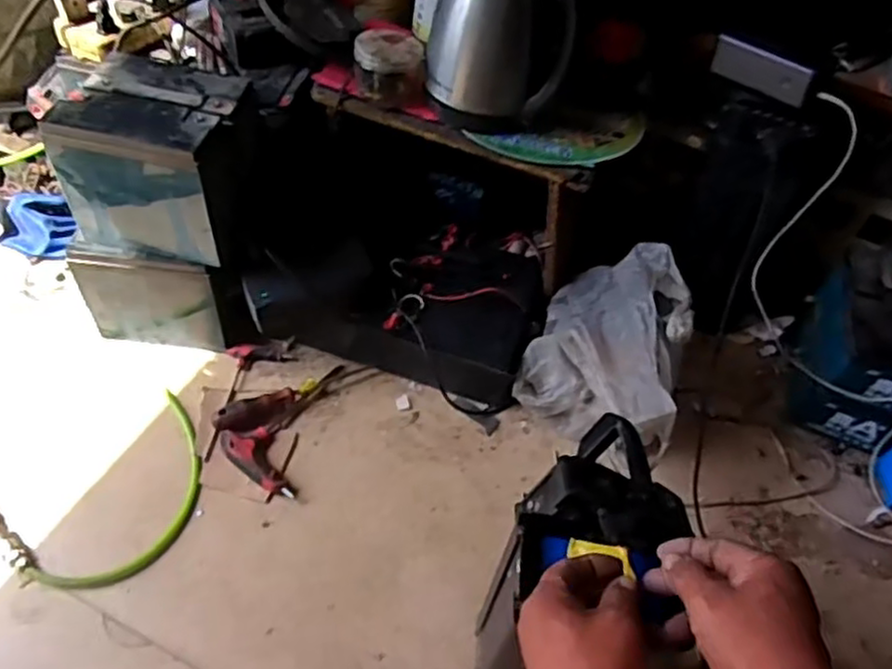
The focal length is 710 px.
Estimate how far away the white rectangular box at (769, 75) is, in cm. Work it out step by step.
Edges: (715, 51), (808, 90)
Actual size ≈ 11.7 cm
Apparent size = √((808 − 715)² + (90 − 51)²) = 101 px
Depth = focal length × actual size / apparent size = 710 × 11.7 / 101 = 82.2 cm
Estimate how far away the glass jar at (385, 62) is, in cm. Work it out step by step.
Edges: (389, 28), (389, 108)
Actual size ≈ 10.2 cm
Apparent size = 108 − 28 = 80 px
Depth = focal length × actual size / apparent size = 710 × 10.2 / 80 = 90.5 cm
